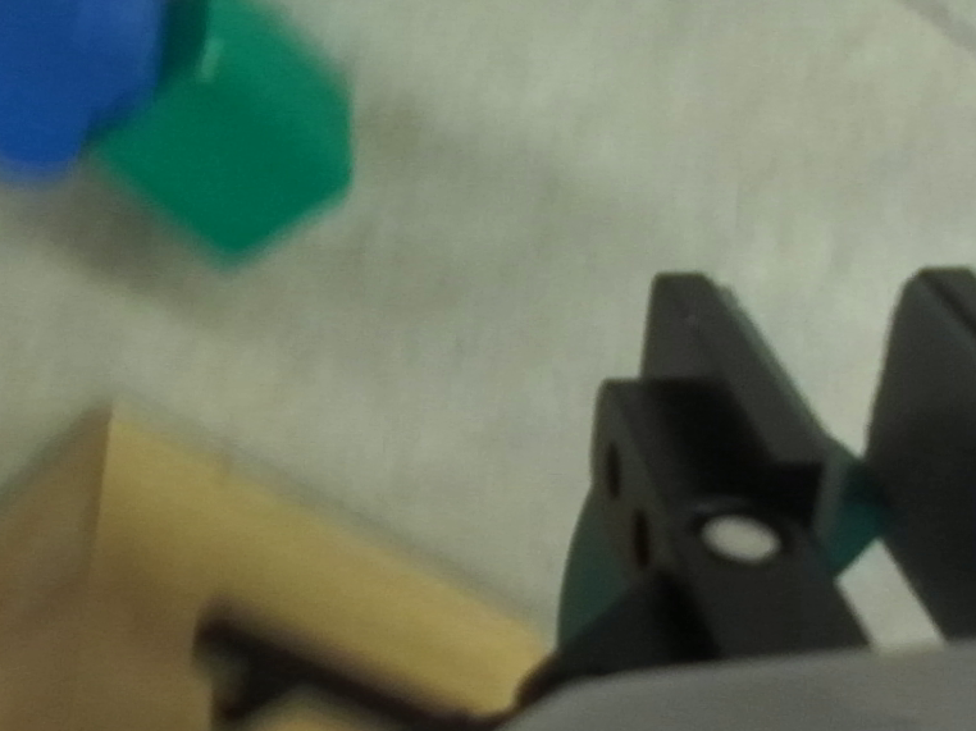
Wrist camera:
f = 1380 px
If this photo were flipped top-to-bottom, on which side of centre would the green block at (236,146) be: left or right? Left
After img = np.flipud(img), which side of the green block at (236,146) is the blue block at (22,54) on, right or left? Left
